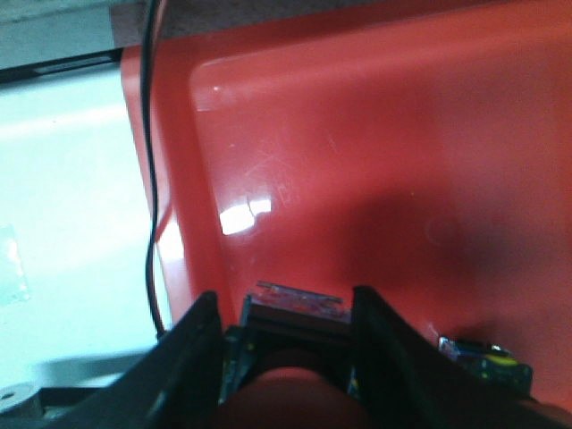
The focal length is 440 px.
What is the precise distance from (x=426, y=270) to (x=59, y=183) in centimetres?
19.2

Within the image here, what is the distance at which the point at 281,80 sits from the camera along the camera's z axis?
22.1cm

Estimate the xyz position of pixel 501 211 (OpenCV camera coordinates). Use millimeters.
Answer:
(110, 4, 222)

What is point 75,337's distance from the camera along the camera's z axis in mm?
230

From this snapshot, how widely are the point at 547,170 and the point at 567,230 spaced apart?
3.2 cm

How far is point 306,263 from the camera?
22.5 centimetres

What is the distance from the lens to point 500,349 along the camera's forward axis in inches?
8.35

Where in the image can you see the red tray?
[357, 161]

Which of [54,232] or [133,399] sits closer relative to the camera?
[133,399]

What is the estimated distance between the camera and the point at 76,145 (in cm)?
22.6

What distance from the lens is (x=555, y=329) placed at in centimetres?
22.4

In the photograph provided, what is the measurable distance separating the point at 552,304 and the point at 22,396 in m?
0.255

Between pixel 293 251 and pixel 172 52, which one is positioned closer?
pixel 172 52

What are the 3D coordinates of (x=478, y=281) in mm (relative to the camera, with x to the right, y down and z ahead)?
(98, 39, 223)

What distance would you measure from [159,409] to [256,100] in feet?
0.581

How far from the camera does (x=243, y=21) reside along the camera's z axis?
214 mm

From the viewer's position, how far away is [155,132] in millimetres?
194

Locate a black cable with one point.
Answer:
(153, 179)
